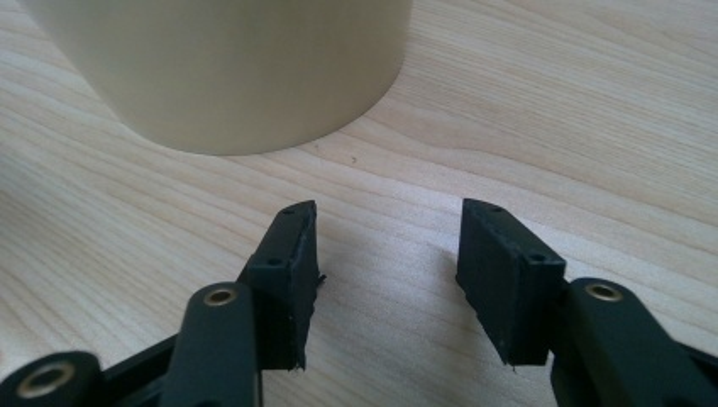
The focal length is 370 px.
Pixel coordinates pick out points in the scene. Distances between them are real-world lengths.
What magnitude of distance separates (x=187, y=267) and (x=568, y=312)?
0.331 feet

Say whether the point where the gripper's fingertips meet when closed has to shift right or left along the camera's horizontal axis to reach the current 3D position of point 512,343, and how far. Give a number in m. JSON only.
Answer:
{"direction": "right", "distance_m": 0.021}

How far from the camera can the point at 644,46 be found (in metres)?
0.166

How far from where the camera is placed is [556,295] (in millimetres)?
66

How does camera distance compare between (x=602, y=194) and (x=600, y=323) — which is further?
(x=602, y=194)

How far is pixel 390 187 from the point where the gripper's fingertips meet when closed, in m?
0.019

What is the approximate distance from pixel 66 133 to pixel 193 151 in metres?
0.052

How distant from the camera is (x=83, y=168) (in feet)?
0.430

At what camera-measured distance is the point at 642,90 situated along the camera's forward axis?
15.1cm

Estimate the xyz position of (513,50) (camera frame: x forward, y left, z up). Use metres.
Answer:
(0.165, -0.070, 0.069)

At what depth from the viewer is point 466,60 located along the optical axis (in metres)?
0.161

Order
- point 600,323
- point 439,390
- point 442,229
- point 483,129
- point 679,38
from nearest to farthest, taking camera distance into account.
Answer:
point 600,323, point 439,390, point 442,229, point 483,129, point 679,38

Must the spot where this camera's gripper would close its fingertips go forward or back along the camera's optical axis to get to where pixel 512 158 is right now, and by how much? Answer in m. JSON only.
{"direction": "forward", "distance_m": 0.020}

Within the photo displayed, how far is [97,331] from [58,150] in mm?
76

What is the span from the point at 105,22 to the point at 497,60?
144 mm

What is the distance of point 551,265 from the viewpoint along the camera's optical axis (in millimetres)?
64

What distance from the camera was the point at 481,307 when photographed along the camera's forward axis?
0.267ft

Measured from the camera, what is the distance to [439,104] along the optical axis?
0.147 meters

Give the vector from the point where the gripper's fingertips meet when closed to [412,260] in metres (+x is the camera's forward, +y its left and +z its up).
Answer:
(0.000, -0.008, -0.011)

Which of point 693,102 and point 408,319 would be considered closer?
point 408,319

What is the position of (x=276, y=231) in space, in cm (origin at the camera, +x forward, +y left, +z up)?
(7.9, 1.7, -0.6)

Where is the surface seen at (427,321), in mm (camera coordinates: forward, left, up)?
(103, -19, -33)

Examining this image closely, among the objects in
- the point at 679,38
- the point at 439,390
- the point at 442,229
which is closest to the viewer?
the point at 439,390

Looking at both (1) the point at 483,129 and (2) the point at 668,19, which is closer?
(1) the point at 483,129

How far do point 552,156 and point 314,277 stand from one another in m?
0.098

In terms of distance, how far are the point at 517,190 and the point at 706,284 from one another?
0.059m

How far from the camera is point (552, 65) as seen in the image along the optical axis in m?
0.159
